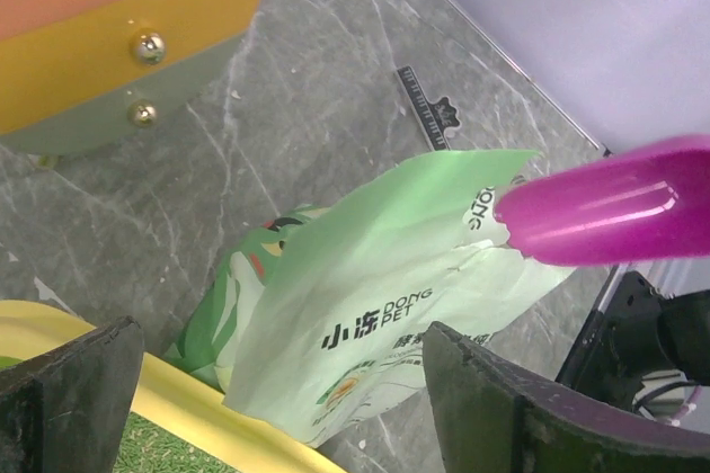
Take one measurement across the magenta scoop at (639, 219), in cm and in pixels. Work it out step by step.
True size ≈ 5.6 cm
Edges: (633, 150), (643, 259)
Size in the image = √((643 − 633)² + (259 − 150)²) = 109 px
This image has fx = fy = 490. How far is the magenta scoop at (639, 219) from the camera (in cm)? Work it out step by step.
Depth = focal length × true size ÷ size in the image = 490 × 5.6 ÷ 109 = 25.2 cm
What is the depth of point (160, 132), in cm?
45.9
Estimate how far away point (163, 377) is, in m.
0.311
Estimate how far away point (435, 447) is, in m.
0.453
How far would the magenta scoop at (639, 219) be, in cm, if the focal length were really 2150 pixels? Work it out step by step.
Depth = focal length × true size ÷ size in the image = 2150 × 5.6 ÷ 109 = 110.5 cm
